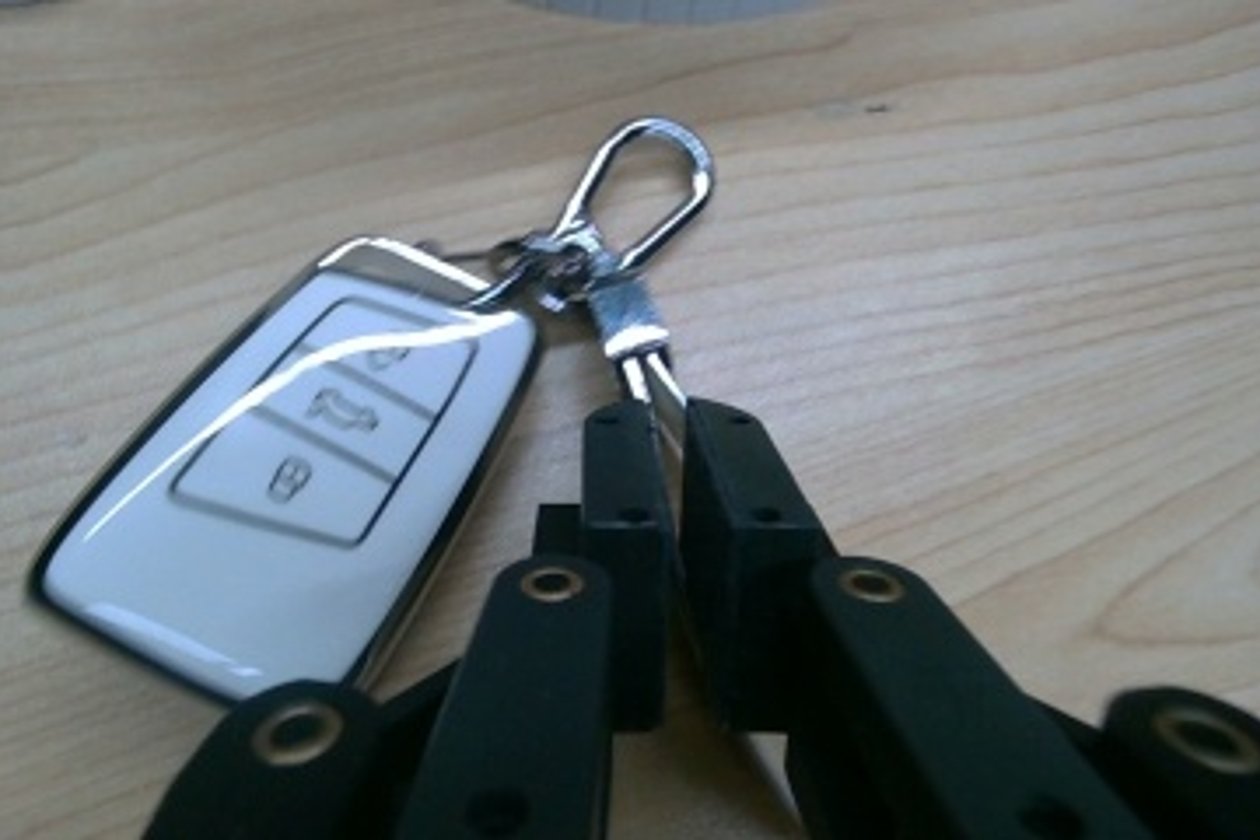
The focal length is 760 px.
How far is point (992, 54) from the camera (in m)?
0.169
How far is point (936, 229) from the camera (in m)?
0.147
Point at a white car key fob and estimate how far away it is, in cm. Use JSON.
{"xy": [243, 551], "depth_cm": 9.4}
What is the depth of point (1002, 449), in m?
0.128
